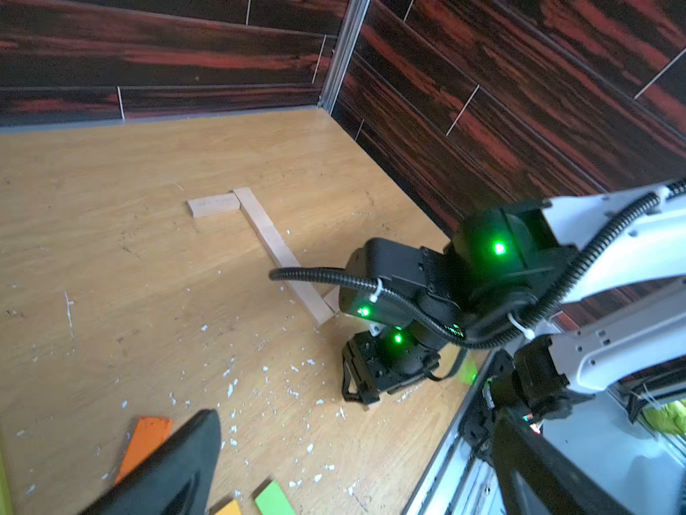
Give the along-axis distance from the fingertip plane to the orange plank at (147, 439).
4.4 in or so.
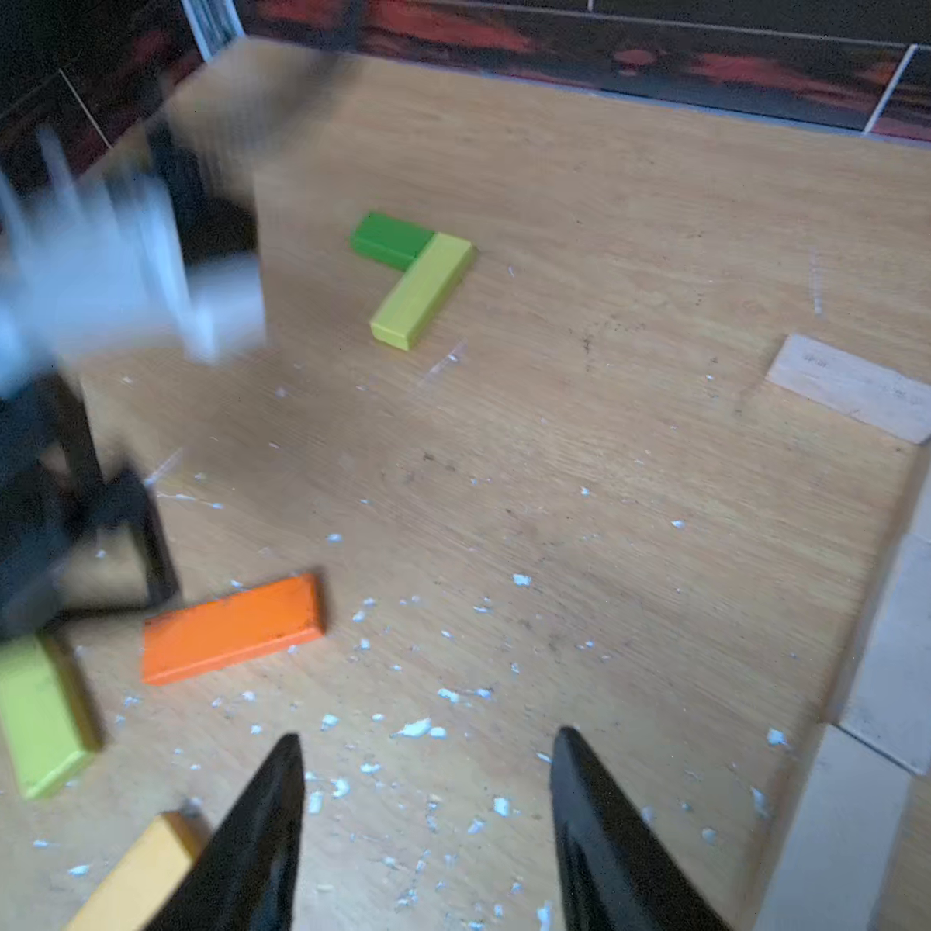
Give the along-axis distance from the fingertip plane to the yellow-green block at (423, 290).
11.7 in or so.
